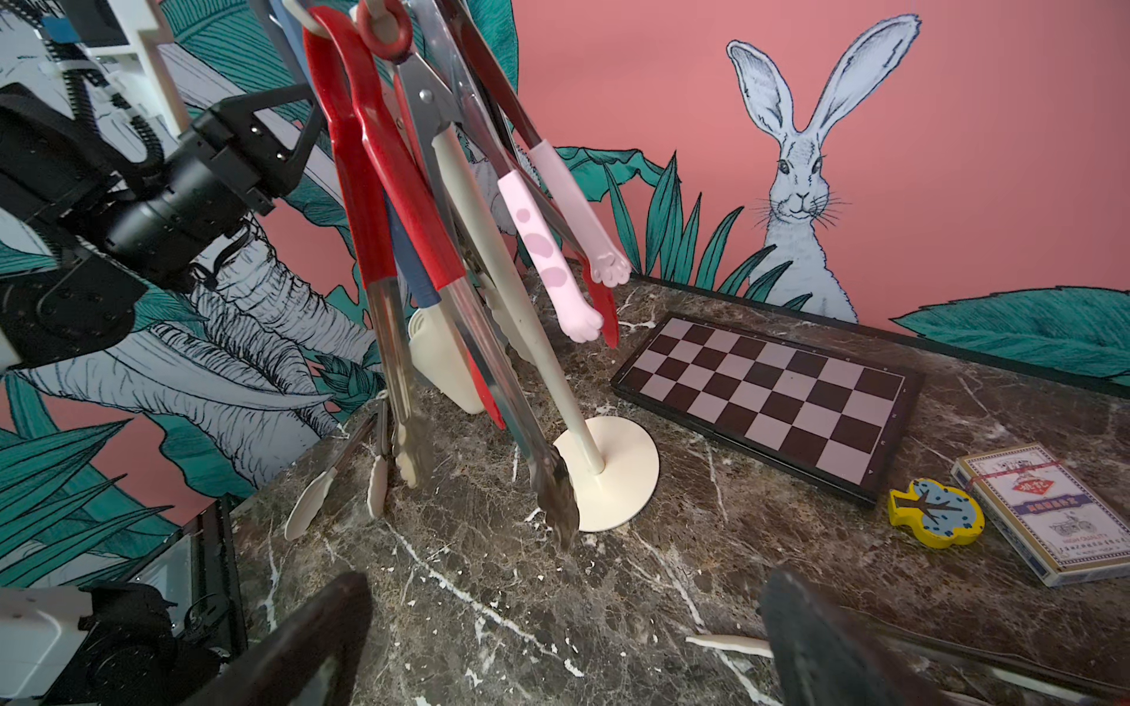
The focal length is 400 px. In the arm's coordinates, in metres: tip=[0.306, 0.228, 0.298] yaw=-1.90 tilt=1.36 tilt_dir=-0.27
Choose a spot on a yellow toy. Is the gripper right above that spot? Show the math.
Yellow toy: pixel (936, 513)
Spot straight below the gripper: below the picture
Gap right in the picture ≈ 0.233 m
Gap up in the picture ≈ 0.132 m
Picture right, in the arm's axes = (cos(yaw), sin(yaw)) = (cos(-1.90), sin(-1.90)) = (-0.323, -0.946)
Picture up, in the arm's axes = (-sin(yaw), cos(yaw)) = (0.946, -0.323)
Move = gap right × picture right + gap up × picture up = 0.233 × (-0.323, -0.946) + 0.132 × (0.946, -0.323) = (0.050, -0.263) m
Goal = tip + move = (0.306, 0.228) + (0.050, -0.263) = (0.356, -0.035) m
Length of the move = √(0.050² + (-0.263)²) = 0.268 m
Lined up (within 0.02 m)? 0.268 ≥ 0.02, so no
